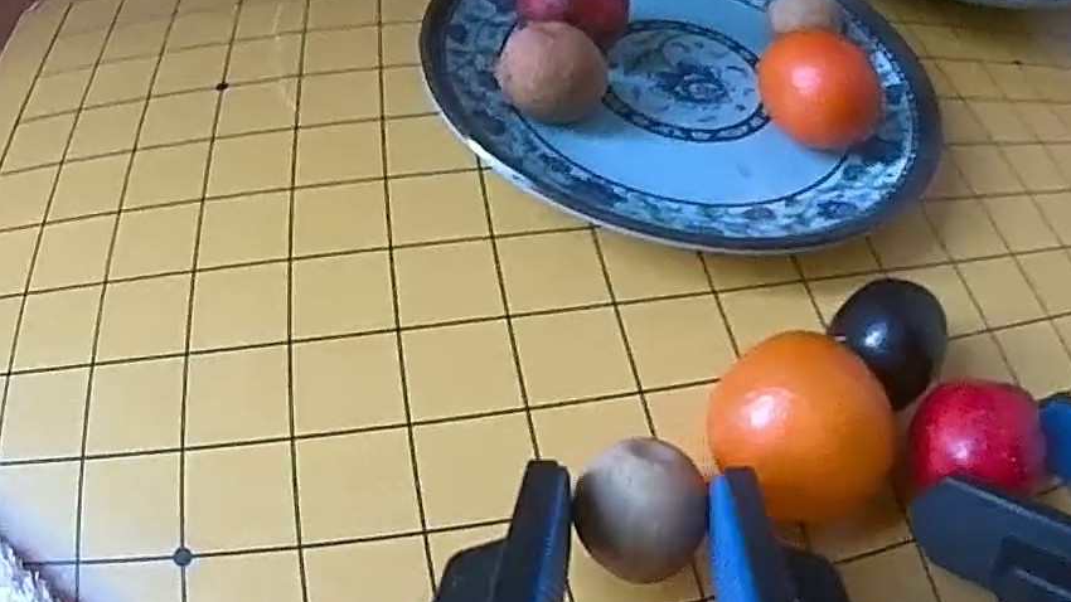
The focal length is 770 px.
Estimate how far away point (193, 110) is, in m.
0.186
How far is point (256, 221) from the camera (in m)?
0.167
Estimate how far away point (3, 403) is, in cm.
12.6
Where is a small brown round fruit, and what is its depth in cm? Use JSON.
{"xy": [640, 506], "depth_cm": 11.6}
